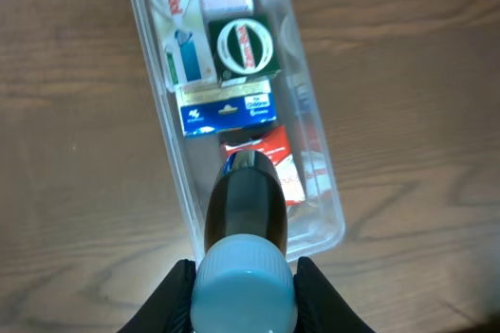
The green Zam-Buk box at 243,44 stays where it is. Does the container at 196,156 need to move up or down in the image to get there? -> up
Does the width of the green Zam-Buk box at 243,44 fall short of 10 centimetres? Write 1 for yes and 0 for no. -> 1
